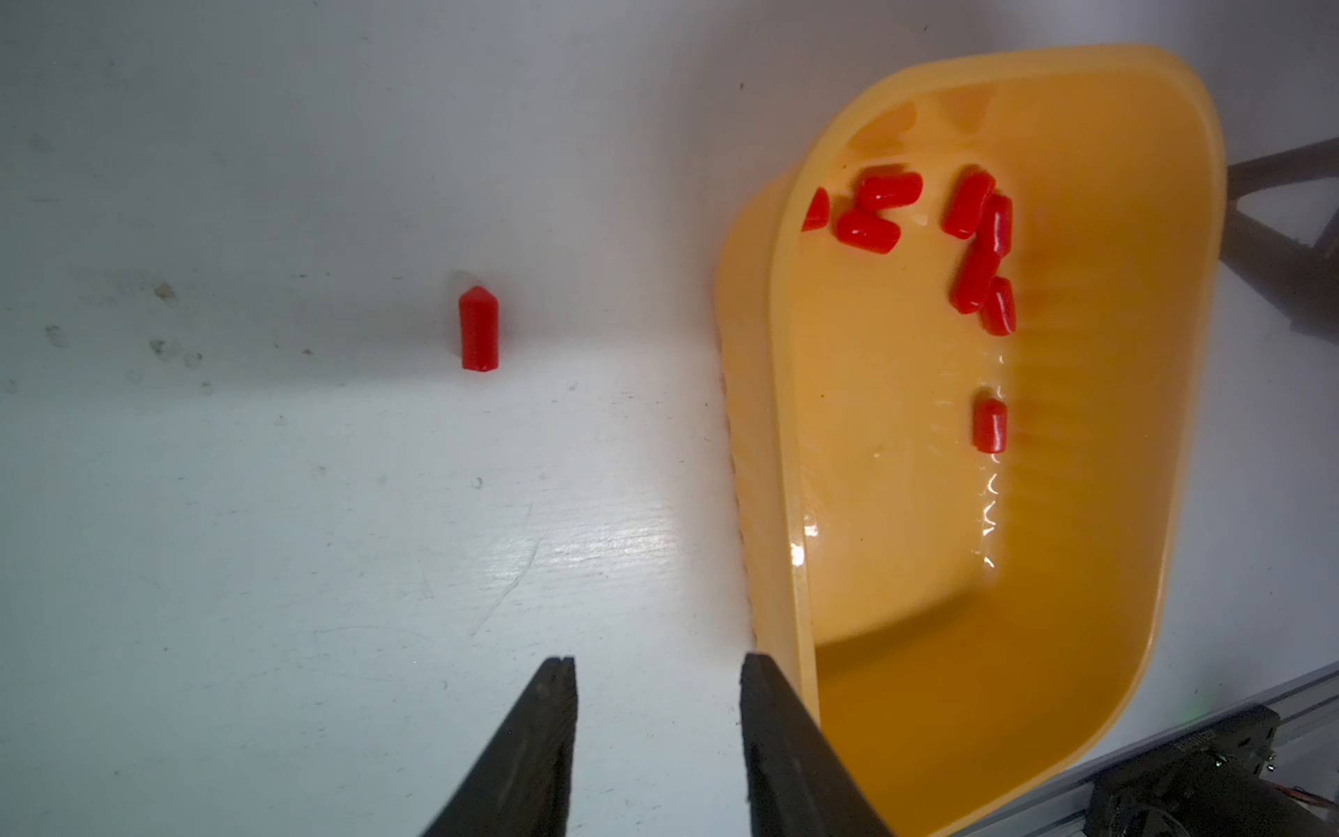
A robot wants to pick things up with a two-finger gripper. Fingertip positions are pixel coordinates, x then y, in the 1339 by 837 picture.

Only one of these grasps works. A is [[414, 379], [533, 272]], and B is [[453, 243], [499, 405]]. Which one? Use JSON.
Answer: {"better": "A", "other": "slips"}

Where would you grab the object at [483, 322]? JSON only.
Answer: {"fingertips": [[424, 327], [535, 326]]}

